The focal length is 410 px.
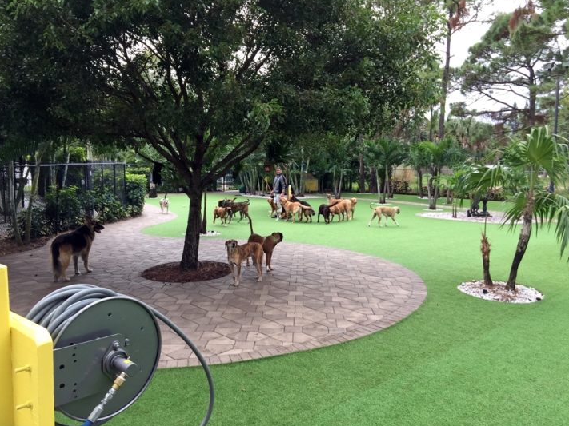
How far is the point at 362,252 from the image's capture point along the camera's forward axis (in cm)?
966

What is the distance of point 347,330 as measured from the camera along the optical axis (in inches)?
187

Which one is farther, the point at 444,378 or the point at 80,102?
the point at 80,102

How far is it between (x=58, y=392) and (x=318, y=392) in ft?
7.55

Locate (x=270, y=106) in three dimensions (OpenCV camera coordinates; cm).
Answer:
(-16, -123, 474)

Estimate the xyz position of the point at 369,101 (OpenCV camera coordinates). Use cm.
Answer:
(124, -164, 601)

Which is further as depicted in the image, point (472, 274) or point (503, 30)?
point (503, 30)

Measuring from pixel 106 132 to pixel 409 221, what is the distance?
1180cm

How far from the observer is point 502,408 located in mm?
3182

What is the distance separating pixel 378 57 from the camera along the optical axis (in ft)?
19.7

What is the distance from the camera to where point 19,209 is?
12.8m

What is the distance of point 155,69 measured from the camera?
6.88 m

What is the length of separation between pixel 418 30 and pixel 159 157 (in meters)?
14.8

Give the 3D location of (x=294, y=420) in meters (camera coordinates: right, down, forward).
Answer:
(0.08, 1.52, 3.01)

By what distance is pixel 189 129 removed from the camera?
584 cm

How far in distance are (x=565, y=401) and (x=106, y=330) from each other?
3.53m

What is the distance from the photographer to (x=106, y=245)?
404 inches

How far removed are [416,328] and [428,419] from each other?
6.13ft

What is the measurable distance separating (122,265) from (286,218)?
8.47 metres

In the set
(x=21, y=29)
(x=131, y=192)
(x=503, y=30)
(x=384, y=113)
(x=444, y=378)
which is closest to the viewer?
(x=444, y=378)

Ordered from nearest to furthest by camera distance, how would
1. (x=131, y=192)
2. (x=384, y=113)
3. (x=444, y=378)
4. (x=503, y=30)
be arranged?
(x=444, y=378) → (x=384, y=113) → (x=131, y=192) → (x=503, y=30)

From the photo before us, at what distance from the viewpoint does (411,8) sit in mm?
6252

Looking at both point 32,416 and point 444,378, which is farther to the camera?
point 444,378
